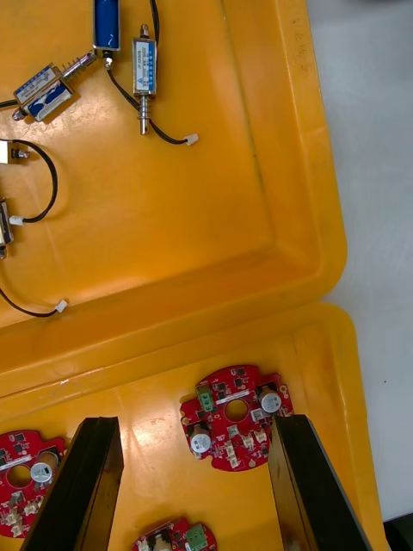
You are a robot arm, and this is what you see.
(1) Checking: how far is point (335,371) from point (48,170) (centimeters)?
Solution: My estimate is 22.8cm.
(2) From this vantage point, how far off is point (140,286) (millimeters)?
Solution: Depth: 248mm.
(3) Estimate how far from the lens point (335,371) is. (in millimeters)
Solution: 214mm or so.
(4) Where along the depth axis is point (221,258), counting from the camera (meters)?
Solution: About 0.249m.
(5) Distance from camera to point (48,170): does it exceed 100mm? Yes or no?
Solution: Yes.
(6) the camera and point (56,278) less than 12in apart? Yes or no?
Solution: Yes.
